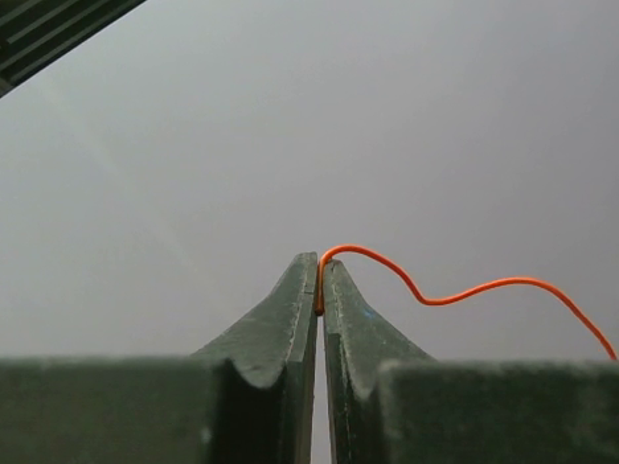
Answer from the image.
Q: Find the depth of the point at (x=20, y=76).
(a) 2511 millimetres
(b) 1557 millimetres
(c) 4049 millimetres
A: (a)
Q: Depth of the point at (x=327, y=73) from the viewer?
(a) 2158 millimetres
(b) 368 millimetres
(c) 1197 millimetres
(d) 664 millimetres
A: (d)
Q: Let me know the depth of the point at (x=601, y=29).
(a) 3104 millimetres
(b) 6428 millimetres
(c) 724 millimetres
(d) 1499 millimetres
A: (c)
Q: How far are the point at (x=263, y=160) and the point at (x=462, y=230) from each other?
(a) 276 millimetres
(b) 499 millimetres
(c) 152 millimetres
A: (a)
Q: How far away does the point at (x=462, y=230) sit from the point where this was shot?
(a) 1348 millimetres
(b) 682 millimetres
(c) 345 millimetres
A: (b)
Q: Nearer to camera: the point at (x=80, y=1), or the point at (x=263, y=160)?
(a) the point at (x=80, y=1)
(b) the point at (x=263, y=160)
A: (b)
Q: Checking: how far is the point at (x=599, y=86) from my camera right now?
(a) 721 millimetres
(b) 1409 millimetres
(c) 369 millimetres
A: (a)
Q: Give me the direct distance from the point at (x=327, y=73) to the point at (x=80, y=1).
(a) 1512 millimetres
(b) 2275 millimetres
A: (b)
